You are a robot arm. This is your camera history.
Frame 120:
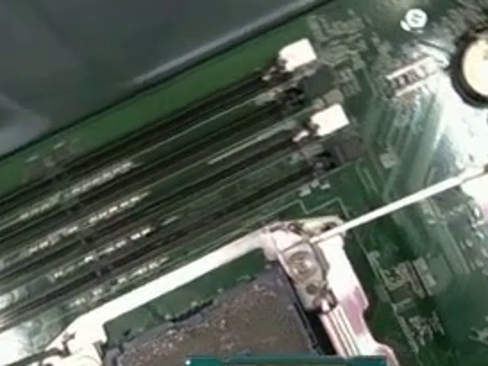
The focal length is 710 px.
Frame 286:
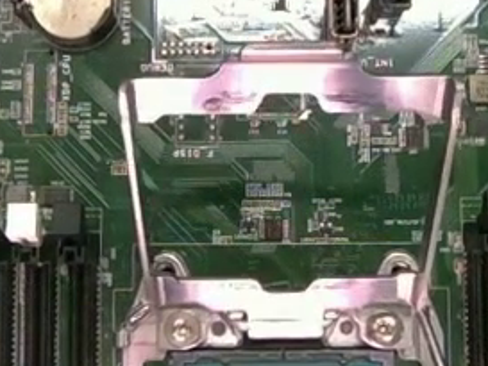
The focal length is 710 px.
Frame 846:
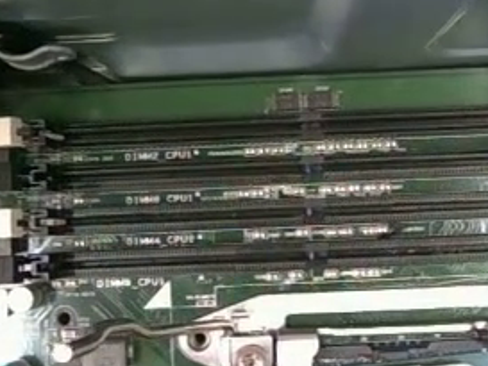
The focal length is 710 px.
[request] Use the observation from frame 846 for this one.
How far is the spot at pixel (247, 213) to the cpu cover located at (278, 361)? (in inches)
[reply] ~1.4 in
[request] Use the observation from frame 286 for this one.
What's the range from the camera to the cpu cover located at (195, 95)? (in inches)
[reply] ~6.7 in
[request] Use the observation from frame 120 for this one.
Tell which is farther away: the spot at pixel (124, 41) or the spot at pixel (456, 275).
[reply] the spot at pixel (456, 275)
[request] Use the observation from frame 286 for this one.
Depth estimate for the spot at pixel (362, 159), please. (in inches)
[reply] ~6.8 in
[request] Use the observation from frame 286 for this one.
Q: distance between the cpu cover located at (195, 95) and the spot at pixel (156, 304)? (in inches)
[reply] ~2.0 in
